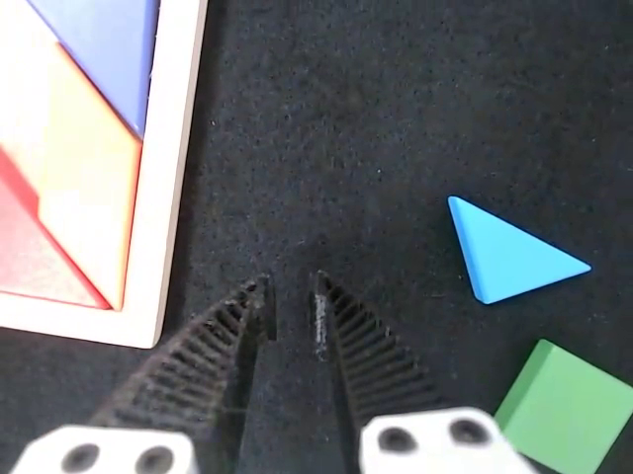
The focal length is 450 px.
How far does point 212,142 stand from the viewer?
134 millimetres

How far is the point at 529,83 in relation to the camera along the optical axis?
0.137m

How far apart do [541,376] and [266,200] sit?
101 mm

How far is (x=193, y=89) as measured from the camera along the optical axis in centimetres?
13.1

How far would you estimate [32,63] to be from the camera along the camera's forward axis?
0.128 m

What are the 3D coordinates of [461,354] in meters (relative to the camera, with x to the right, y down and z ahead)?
(0.049, 0.040, 0.146)

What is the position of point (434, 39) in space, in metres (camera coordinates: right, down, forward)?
(0.037, -0.057, 0.134)

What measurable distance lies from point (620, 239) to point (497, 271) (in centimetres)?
4.6

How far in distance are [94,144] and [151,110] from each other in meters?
0.020

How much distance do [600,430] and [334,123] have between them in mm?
127

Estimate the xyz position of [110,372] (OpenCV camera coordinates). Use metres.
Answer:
(-0.063, 0.045, 0.141)

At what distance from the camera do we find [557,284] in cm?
14.4

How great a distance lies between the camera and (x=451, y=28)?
134mm

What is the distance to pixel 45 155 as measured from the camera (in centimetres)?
13.0

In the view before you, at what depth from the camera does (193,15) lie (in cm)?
12.6

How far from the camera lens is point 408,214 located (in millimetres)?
140

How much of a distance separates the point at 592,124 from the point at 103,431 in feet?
0.501

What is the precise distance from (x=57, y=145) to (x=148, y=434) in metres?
0.092
